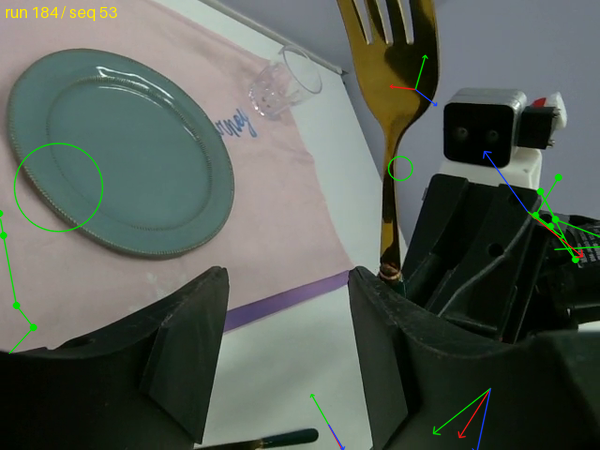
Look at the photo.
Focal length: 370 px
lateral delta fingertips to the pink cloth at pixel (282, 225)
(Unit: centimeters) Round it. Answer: Around 2 centimetres to the left.
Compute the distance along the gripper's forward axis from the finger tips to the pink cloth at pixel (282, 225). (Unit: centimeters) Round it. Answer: About 24 centimetres.
